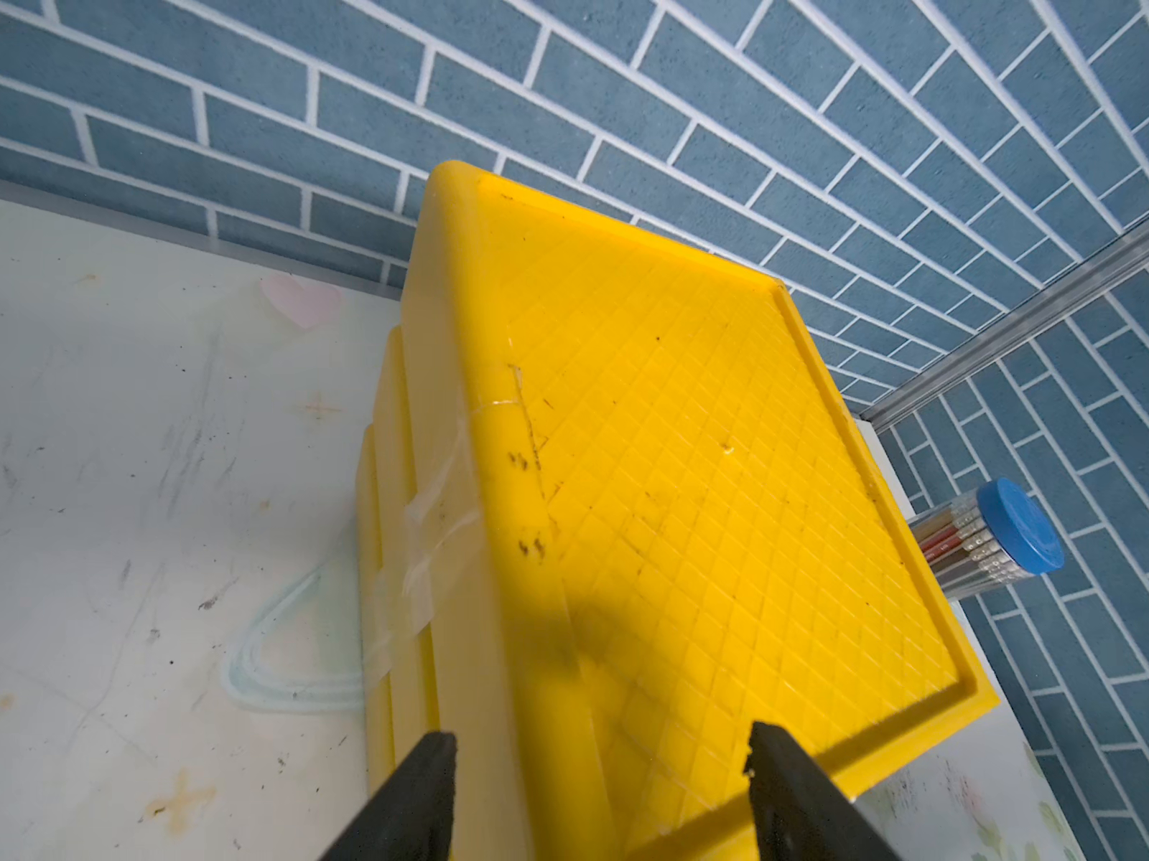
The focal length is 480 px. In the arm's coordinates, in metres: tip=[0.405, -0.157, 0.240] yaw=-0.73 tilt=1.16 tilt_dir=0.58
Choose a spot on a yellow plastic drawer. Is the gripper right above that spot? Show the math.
Yellow plastic drawer: pixel (668, 578)
Going straight down, the gripper lands at: (586, 738)
Error right in the image ≈ 0.025 m
Error up in the image ≈ 0.038 m
Image right, in the arm's axes = (cos(yaw), sin(yaw)) = (cos(-0.73), sin(-0.73)) = (0.745, -0.667)
Image up, in the arm's axes = (-sin(yaw), cos(yaw)) = (0.667, 0.745)
Move = error right × image right + error up × image up = 0.025 × (0.745, -0.667) + 0.038 × (0.667, 0.745) = (0.044, 0.012) m
New position = tip + move = (0.405, -0.157) + (0.044, 0.012) = (0.449, -0.145) m
Distance to move = √(0.044² + 0.012²) = 0.046 m
Lined up (within 0.02 m)? 0.046 ≥ 0.02, so no
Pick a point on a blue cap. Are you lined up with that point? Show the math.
Blue cap: pixel (1022, 527)
Going straight down, the gripper lands at: (586, 738)
Error right in the image ≈ 0.351 m
Error up in the image ≈ 0.143 m
Image right, in the arm's axes = (cos(yaw), sin(yaw)) = (cos(-0.73), sin(-0.73)) = (0.745, -0.667)
Image up, in the arm's axes = (-sin(yaw), cos(yaw)) = (0.667, 0.745)
Move = error right × image right + error up × image up = 0.351 × (0.745, -0.667) + 0.143 × (0.667, 0.745) = (0.357, -0.128) m
New position = tip + move = (0.405, -0.157) + (0.357, -0.128) = (0.762, -0.285) m
Distance to move = √(0.357² + (-0.128)²) = 0.379 m
Lined up (within 0.02 m)? 0.379 ≥ 0.02, so no
